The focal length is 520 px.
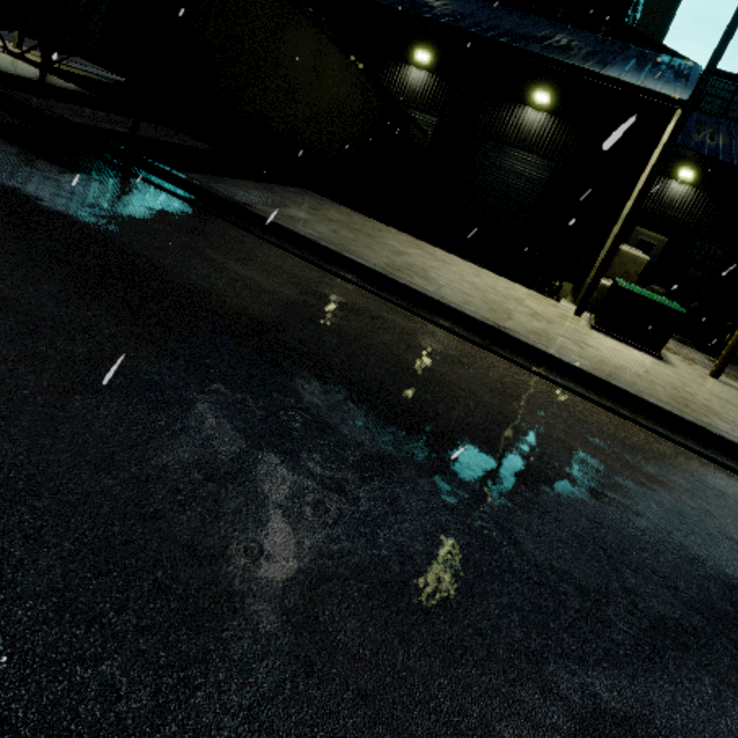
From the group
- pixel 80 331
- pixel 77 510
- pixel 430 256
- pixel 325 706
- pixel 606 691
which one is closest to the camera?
pixel 325 706

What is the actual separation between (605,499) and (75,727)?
426 centimetres

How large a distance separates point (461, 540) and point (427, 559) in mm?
383

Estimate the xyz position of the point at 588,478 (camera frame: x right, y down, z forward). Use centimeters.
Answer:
(209, 102, 503)

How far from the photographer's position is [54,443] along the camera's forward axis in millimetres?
2924

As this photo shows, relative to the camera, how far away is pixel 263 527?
2956mm

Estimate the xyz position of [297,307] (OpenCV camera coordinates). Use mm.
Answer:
(-866, -763, 6280)

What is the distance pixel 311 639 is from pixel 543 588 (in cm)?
163

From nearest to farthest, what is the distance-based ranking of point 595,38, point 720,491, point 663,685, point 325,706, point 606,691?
point 325,706, point 606,691, point 663,685, point 720,491, point 595,38

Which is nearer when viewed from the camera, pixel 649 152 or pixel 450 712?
pixel 450 712

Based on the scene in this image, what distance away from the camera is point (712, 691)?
3.12m

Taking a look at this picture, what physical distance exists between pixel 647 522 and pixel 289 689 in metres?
3.70

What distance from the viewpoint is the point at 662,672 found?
311 centimetres

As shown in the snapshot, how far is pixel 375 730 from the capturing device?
87.3 inches

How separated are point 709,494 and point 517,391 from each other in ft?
7.49

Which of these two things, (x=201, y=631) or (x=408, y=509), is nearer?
(x=201, y=631)

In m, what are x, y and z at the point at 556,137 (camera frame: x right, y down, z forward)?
(7.05, -8.72, 18.93)

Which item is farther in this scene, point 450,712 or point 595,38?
point 595,38

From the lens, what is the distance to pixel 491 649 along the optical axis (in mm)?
2799

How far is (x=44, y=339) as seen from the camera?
3757 mm

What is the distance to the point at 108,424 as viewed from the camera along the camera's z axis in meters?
3.22

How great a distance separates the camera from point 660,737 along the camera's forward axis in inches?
107

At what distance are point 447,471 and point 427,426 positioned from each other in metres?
0.65
